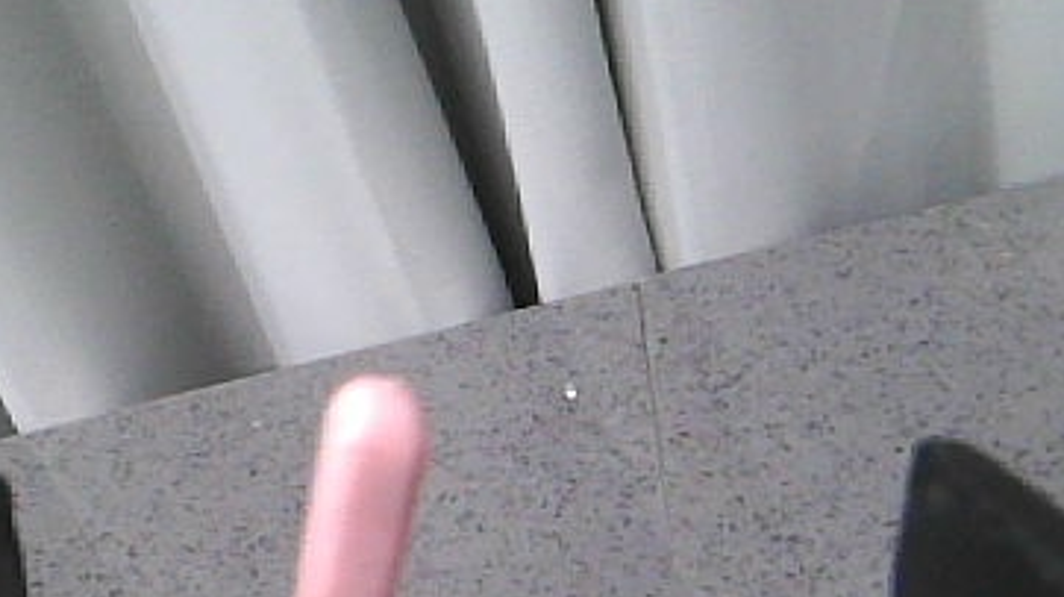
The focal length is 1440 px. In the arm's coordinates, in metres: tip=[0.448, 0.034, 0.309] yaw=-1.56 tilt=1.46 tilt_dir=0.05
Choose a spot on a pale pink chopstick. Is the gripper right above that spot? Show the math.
Pale pink chopstick: at (377, 445)
Going straight down, the gripper lands at: (485, 566)
Gap right in the image ≈ -0.001 m
Gap up in the image ≈ -0.007 m (as if seen from straight overhead; perspective puts the point's pixel above the landing spot)
Image right, in the arm's axes = (cos(yaw), sin(yaw)) = (cos(-1.56), sin(-1.56)) = (0.011, -1.000)
Image up, in the arm's axes = (-sin(yaw), cos(yaw)) = (1.000, 0.011)
Move = gap right × image right + gap up × image up = -0.001 × (0.011, -1.000) + (-0.007) × (1.000, 0.011) = (-0.007, 0.001) m
Target = tip + move = (0.448, 0.034) + (-0.007, 0.001) = (0.441, 0.035) m
Length of the move = √((-0.007)² + 0.001²) = 0.007 m
Lined up (within 0.02 m)? 0.007 < 0.02, so yes
